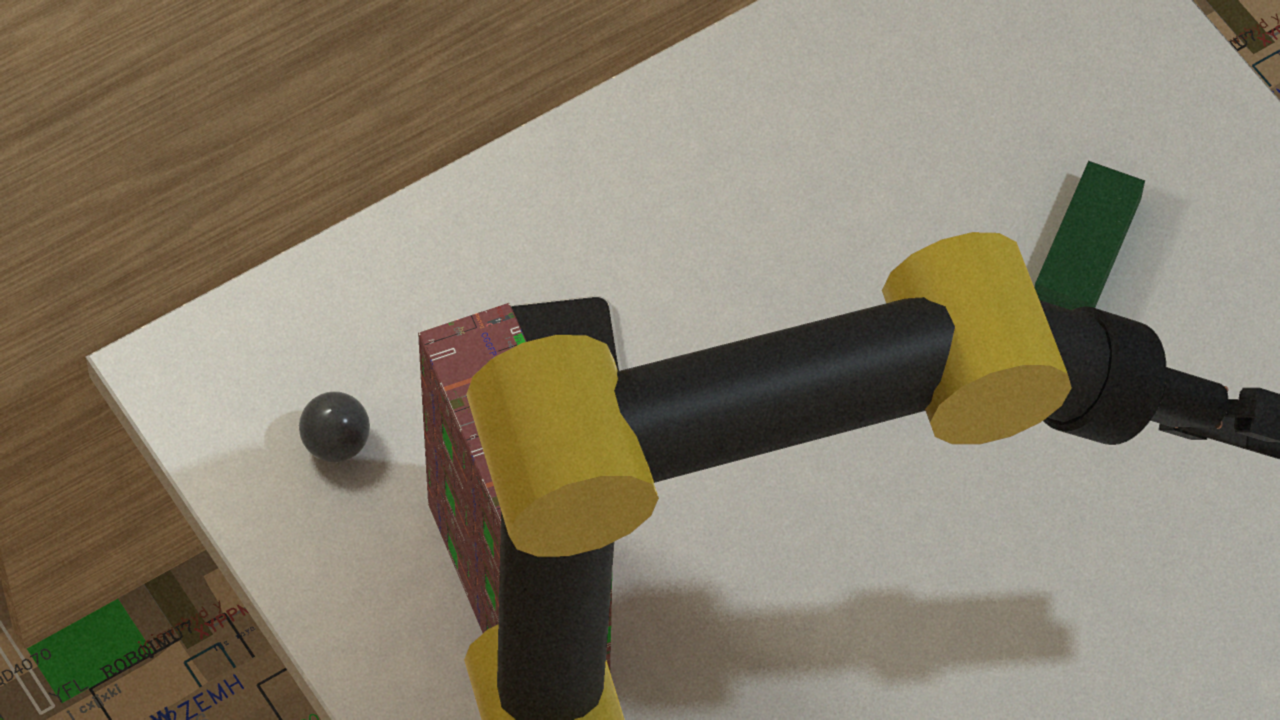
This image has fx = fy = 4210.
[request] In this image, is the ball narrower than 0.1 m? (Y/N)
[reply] Y
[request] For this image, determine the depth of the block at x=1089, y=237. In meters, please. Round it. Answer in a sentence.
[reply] It's 2.8 m away.
